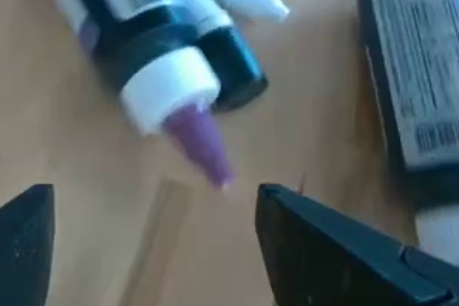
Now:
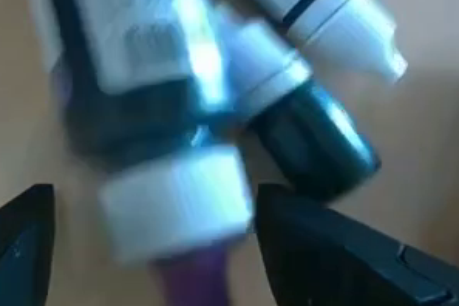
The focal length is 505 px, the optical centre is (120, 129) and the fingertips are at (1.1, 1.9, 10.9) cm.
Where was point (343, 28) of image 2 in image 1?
out of view
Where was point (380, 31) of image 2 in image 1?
out of view
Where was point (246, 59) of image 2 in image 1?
[191, 9]
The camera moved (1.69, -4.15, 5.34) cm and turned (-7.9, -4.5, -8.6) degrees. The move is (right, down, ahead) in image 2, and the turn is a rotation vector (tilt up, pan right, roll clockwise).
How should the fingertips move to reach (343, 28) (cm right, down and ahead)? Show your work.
In image 1: out of view, so can't triangulate
Depth by eye ≈ 10.6 cm
Right of the camera = (x − centre x) × depth / focal length = (343 − 120) × 10.6 / 505 = 4.7 cm
Down from the camera = (y − centre y) × depth / focal length = (28 − 129) × 10.6 / 505 = -2.1 cm
Offset = (right, down, depth) − fingertips = (4.7, -2.1, 10.6) − (1.1, 1.9, 10.9) = (3.6, -4.0, -0.3) cm
If I closed now, would that point be between the fingertips? no
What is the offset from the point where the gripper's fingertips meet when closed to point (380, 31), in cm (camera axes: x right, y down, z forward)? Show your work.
In image 1: out of view, so can't triangulate
Depth by eye ≈ 10.7 cm
Right of the camera = (x − centre x) × depth / focal length = (380 − 120) × 10.7 / 505 = 5.5 cm
Down from the camera = (y − centre y) × depth / focal length = (31 − 129) × 10.7 / 505 = -2.1 cm
Offset = (right, down, depth) − fingertips = (5.5, -2.1, 10.7) − (1.1, 1.9, 10.9) = (4.4, -4.0, -0.2) cm
If I closed now, would that point be between the fingertips? no
